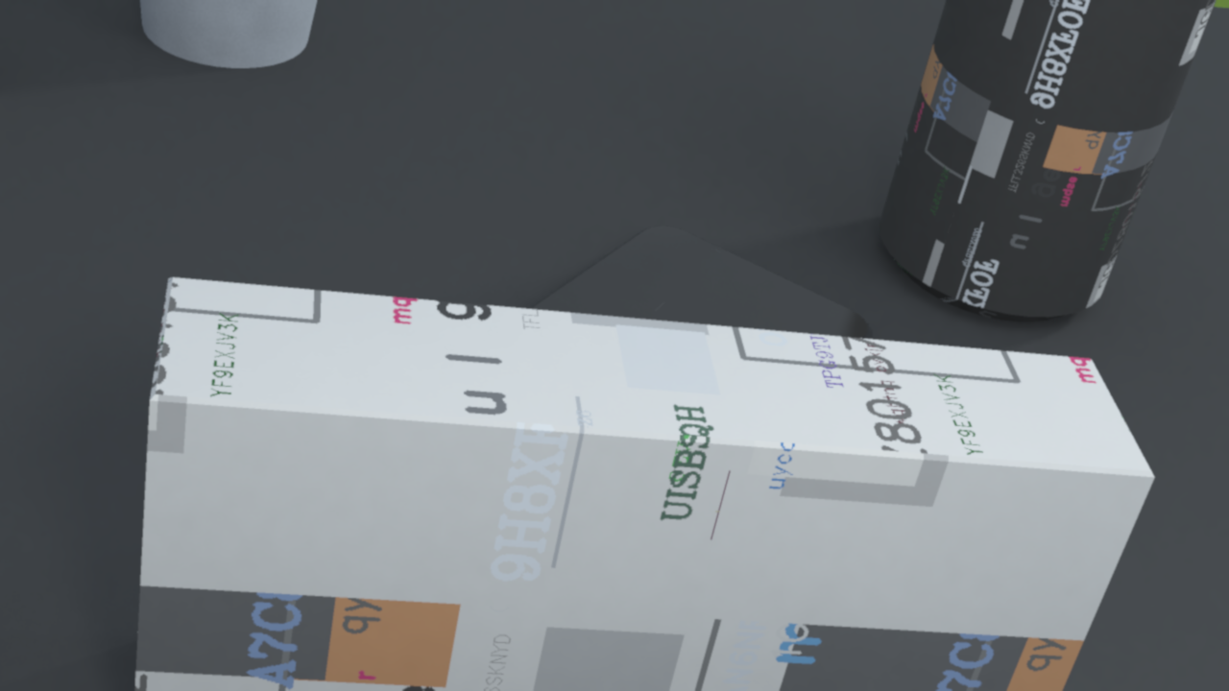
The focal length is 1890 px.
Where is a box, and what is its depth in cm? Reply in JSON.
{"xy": [612, 503], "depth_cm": 33.9}
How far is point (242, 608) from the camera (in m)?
0.344
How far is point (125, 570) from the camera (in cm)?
41.1
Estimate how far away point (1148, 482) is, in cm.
35.0
